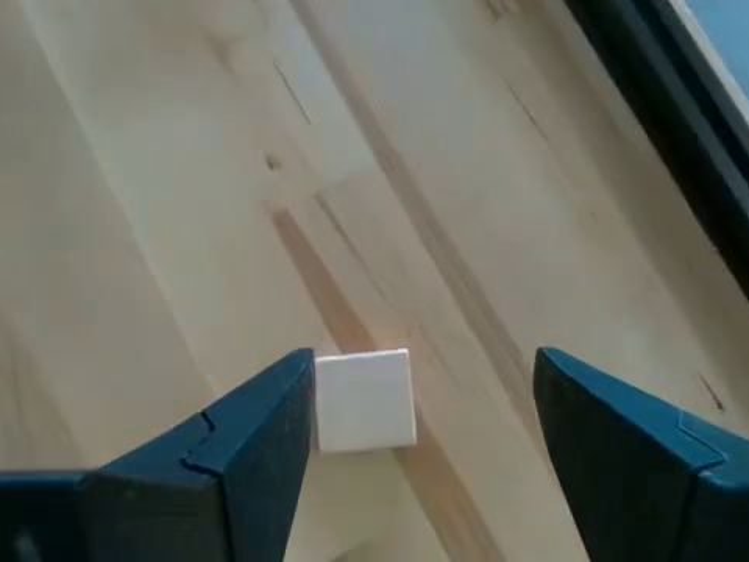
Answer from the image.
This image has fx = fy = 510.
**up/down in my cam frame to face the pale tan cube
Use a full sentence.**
From the wrist cam's viewpoint, getting the tool on the pale tan cube means going down.

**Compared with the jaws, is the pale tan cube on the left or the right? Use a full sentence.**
The side of the gripper that the pale tan cube is on is the left.

